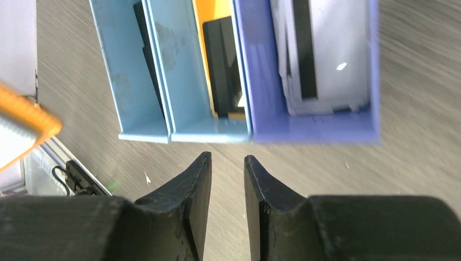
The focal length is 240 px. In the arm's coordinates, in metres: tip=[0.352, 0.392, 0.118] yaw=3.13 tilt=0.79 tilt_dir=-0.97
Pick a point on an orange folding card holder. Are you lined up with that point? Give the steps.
Orange folding card holder: at (18, 108)
Going straight down, the gripper lands at: (278, 126)
Gap right in the picture ≈ -0.084 m
Gap up in the picture ≈ 0.035 m
Picture right, in the arm's axes = (cos(yaw), sin(yaw)) = (cos(3.13), sin(3.13)) = (-1.000, 0.012)
Picture up, in the arm's axes = (-sin(yaw), cos(yaw)) = (-0.012, -1.000)
Move = gap right × picture right + gap up × picture up = -0.084 × (-1.000, 0.012) + 0.035 × (-0.012, -1.000) = (0.084, -0.036) m
Goal = tip + move = (0.352, 0.392) + (0.084, -0.036) = (0.436, 0.356) m
Length of the move = √(0.084² + (-0.036)²) = 0.091 m
Lined up (within 0.02 m)? 0.091 ≥ 0.02, so no
